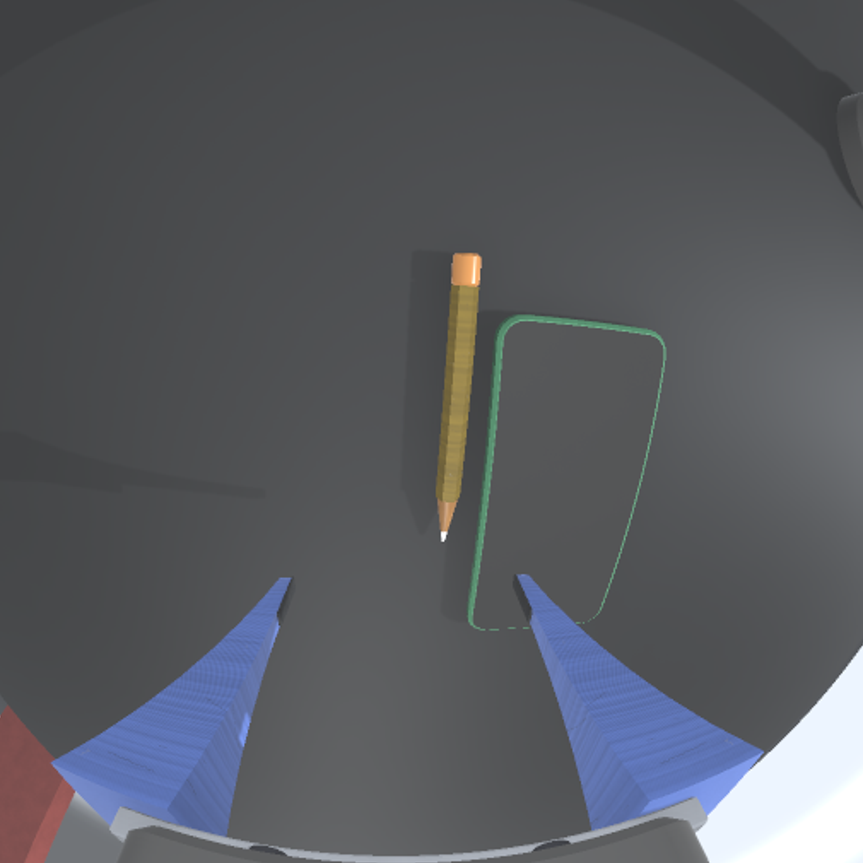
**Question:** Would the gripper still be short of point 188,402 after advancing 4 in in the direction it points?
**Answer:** No.

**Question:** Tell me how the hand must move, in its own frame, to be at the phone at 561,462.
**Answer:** I can touch the phone at 561,462 with my fingertips by moving 2.5 in to the right, 1.0 in up and 1.6 in forward.

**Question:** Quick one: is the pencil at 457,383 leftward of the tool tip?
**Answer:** No.

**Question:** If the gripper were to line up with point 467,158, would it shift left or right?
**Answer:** The side of the gripper that point 467,158 is on is the right.

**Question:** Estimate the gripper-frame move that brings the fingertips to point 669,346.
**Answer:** Getting the fingertips onto point 669,346 requires moving 4.4 in to the right, 3.0 in up and 1.7 in forward.

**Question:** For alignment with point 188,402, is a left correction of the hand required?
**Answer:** Yes.

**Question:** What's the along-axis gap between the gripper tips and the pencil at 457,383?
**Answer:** Measured along the approach axis, the fingertips are short of the pencil at 457,383 by 1.5 in.

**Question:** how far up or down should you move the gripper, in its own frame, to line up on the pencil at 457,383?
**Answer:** In the eye-in-hand camera, the up/down gap between the gripper's aim and the pencil at 457,383 is 2.2 in up.

